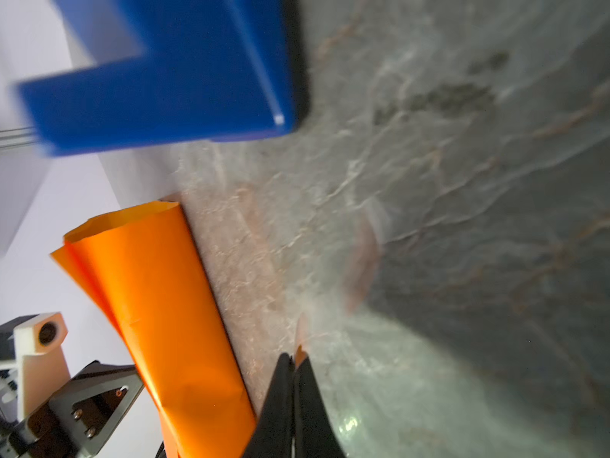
I want the one farther from the camera, the surface at 405,369 or the surface at 415,236.
surface at 405,369

How far away from the viewer does the surface at 485,389 sit (centimetres)?
7.4

What's the distance from my viewpoint to the surface at 60,351 (centimetres)?
26.5

